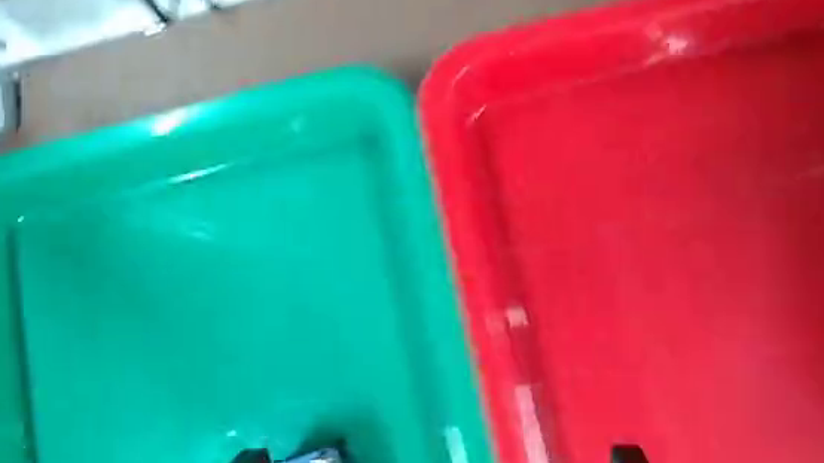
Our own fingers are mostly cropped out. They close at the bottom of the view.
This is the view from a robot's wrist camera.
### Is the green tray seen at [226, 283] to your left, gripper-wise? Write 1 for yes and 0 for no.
1

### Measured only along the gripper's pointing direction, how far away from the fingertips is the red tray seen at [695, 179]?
around 14.8 cm

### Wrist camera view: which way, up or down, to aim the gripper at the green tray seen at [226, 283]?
up

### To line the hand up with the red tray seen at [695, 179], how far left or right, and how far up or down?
right by 11.9 cm and up by 7.3 cm

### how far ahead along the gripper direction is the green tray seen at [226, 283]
around 14.9 cm

